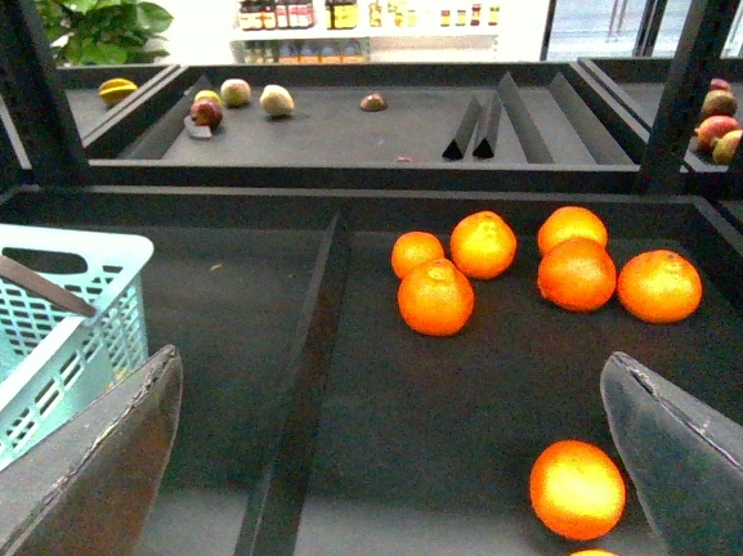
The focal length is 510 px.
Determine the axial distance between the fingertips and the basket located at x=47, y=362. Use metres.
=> 0.223 m
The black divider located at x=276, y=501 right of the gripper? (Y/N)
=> N
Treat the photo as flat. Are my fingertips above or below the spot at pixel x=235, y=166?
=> below
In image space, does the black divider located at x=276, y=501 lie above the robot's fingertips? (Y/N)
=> N
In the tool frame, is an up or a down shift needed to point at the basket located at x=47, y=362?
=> down
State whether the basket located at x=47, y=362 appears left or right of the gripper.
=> left
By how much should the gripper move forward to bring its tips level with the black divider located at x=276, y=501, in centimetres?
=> 19.7 cm
